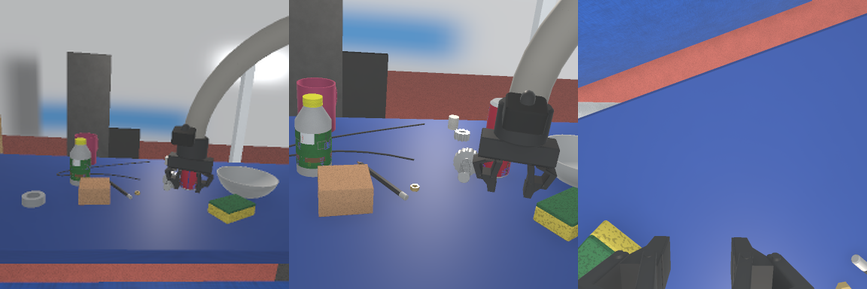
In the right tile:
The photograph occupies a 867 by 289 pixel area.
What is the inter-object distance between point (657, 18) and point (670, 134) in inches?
24.27

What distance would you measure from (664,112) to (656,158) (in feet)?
0.137

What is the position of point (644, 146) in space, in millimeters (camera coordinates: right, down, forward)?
(-69, 1, 199)

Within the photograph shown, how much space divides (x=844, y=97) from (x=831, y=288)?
19.0 cm

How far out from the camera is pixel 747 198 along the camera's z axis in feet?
0.687

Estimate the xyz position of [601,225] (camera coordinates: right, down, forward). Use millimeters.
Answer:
(-108, 73, 200)

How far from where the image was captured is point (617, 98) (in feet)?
3.591

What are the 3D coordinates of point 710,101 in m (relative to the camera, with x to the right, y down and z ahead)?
(-0.010, -0.038, 0.193)

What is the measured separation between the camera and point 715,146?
0.200 meters

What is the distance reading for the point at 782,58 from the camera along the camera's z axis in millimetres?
188

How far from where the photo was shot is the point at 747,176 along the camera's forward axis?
0.206 meters

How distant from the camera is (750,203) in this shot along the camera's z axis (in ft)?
0.691

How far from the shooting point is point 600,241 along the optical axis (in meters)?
0.186

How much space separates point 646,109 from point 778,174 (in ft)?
0.431

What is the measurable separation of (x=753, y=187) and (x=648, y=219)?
0.339 ft

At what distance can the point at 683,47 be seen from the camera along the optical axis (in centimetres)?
103.4

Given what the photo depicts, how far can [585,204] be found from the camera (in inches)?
8.18
